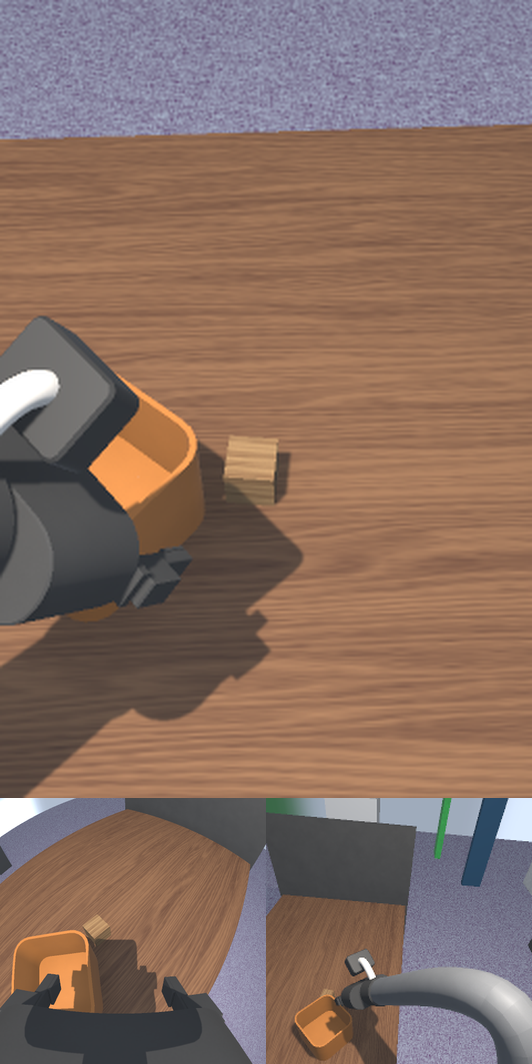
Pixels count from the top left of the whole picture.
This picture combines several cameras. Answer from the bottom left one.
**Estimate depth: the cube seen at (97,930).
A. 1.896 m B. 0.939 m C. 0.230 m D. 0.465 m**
C.

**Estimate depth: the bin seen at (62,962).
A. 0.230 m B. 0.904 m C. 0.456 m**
A.

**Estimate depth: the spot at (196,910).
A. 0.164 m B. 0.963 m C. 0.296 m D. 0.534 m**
C.

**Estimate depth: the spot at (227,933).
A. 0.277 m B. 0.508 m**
A.

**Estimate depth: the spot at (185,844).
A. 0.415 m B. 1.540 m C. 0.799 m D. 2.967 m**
A.

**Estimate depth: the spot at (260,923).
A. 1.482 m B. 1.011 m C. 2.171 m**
A.

